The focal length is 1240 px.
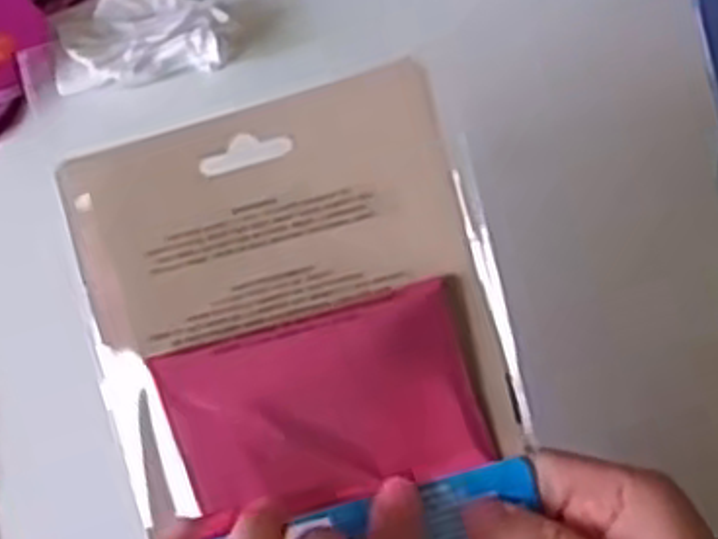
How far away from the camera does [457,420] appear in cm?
36.0

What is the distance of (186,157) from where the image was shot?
37.5cm

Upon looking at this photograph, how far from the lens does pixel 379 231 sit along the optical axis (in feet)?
1.178

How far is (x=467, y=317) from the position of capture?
1.186ft

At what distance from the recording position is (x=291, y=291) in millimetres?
359

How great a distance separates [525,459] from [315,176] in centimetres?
10.3

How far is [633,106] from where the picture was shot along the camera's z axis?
1.571 ft

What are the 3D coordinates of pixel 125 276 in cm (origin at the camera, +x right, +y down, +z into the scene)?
(-6.9, 0.2, 36.5)

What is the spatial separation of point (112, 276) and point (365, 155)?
83 mm

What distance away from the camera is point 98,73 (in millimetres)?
458

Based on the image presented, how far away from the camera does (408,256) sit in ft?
1.180

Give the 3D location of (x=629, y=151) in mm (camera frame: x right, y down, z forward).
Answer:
(101, -43, 477)

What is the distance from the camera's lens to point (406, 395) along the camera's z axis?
0.359 m

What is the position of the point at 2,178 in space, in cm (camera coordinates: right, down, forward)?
(-13.1, -3.3, 45.4)
